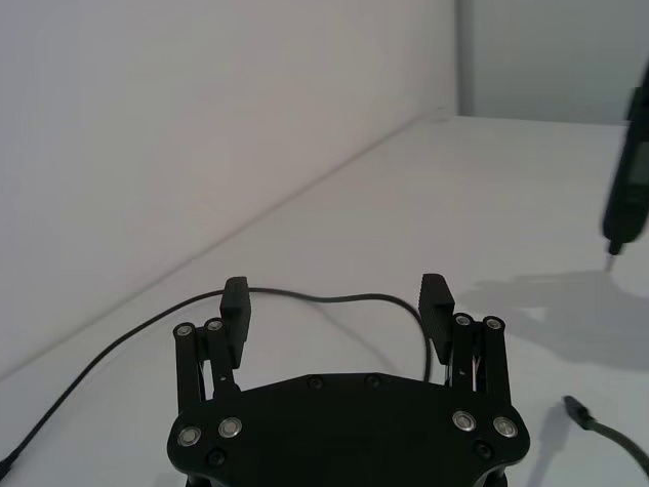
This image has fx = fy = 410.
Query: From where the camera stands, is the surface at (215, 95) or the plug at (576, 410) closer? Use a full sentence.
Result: Between the surface at (215, 95) and the plug at (576, 410), the one that comes first in depth is the plug at (576, 410).
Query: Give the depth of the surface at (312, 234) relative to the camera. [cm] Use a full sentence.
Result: Relative to the camera, the surface at (312, 234) sits at a depth of 57.5 centimeters.
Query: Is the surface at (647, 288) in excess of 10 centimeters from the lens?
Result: Yes.
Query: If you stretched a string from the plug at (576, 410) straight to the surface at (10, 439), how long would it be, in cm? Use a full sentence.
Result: The surface at (10, 439) lies at a distance from the plug at (576, 410) of about 46.9 centimeters.
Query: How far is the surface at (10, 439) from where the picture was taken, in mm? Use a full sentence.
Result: In camera coordinates, the surface at (10, 439) has a depth of 359 millimeters.
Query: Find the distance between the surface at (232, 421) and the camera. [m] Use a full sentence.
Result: From the viewpoint of this photo, the surface at (232, 421) is 0.115 meters away.
